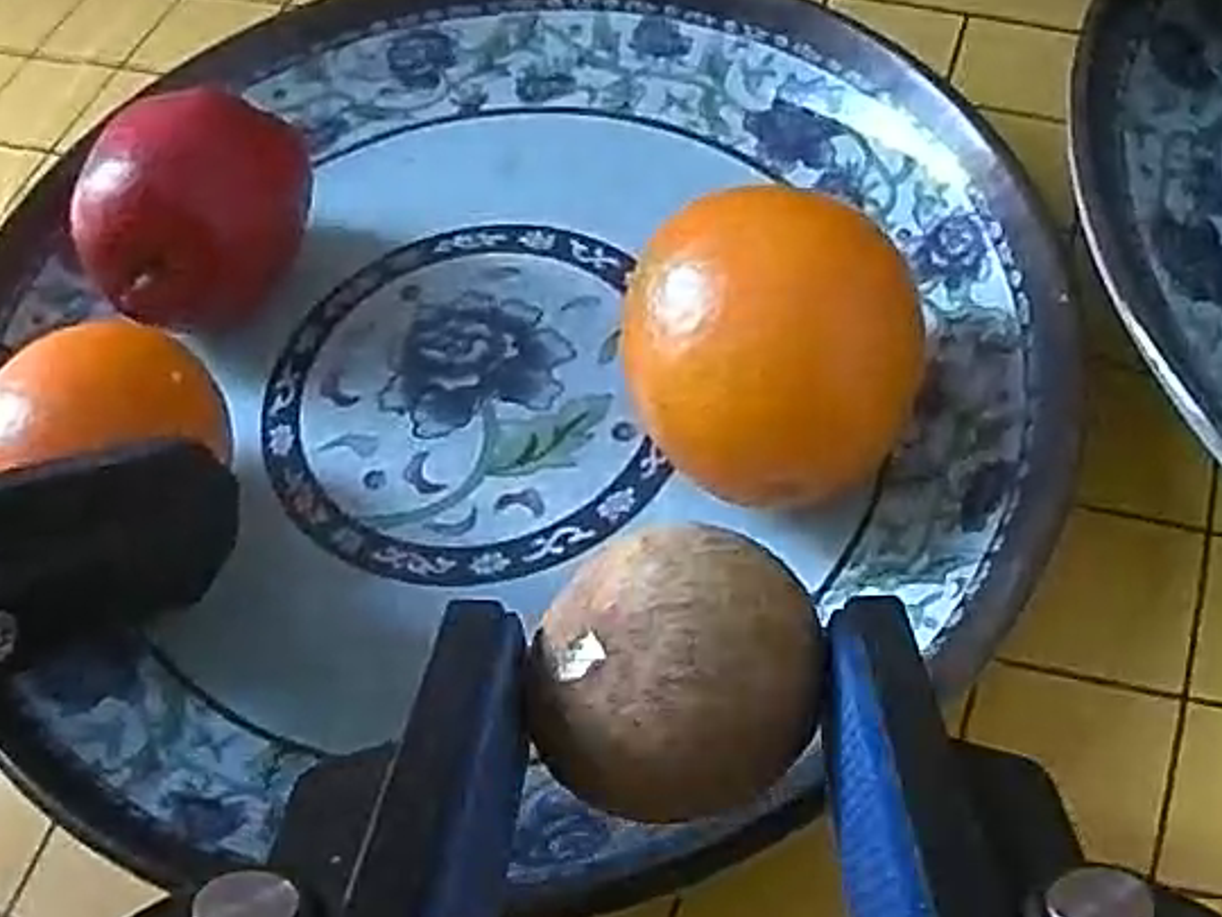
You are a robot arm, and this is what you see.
- Which direction, as seen by the camera, would carry the orange seen at (772, 349) toward the apple rather than away from it: right or left?
- left
- Which direction, right or left from the camera's perspective, does the apple travel if someone pushes it directly away from the orange seen at (772, 349)?
- left
- A curtain is raised over the photo from its bottom edge. Which of the orange seen at (772, 349) or the apple gets covered first?
- the orange
- If you index the photo as a matrix with rows counted from the top, does the apple sit in a later row than the orange seen at (772, 349)?
- no
